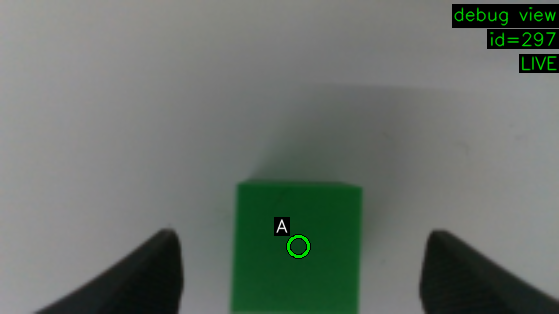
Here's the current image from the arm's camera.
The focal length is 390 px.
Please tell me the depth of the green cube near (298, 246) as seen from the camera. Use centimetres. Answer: 15.4 cm
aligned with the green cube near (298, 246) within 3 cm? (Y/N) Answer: Y
